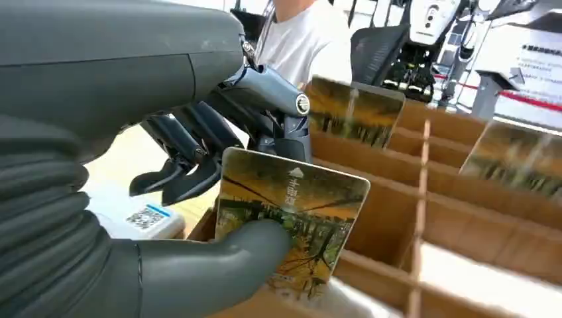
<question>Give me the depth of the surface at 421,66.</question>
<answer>1.62 meters</answer>
